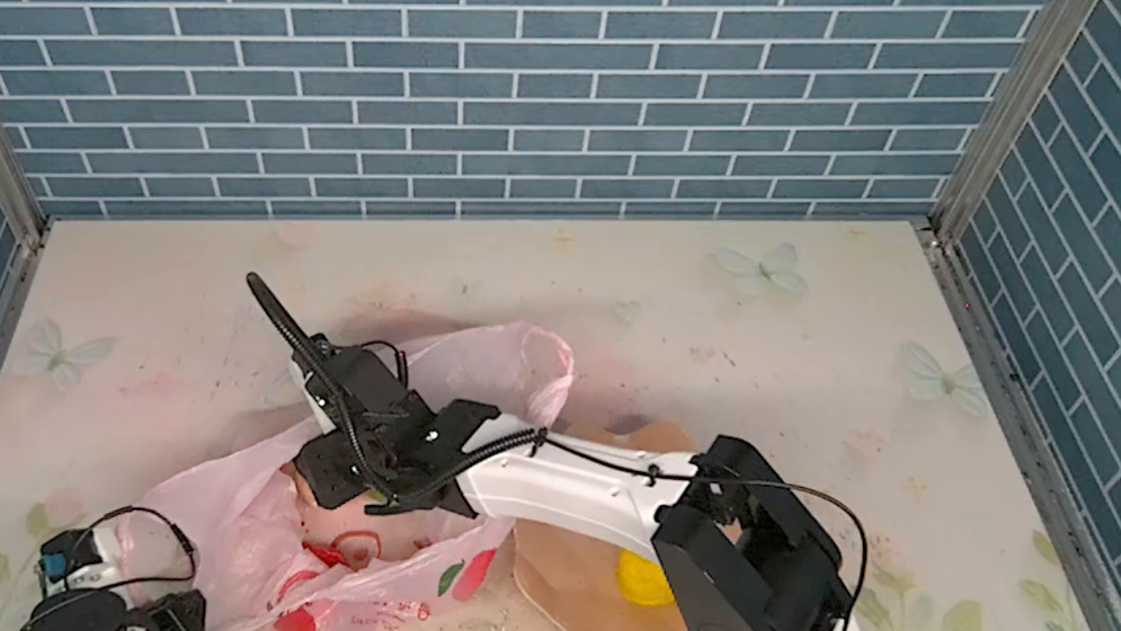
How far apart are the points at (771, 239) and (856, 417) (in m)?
0.285
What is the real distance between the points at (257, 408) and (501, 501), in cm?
45.7
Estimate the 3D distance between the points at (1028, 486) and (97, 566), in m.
0.922
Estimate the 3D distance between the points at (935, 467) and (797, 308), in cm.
23.9
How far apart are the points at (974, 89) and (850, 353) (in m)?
0.341
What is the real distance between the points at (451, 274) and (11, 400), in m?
0.521
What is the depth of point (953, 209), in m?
1.239
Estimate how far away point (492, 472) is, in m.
0.673
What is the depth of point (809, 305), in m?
1.168
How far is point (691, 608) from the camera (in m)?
0.571
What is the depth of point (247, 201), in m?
1.253
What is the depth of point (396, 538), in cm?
95.9
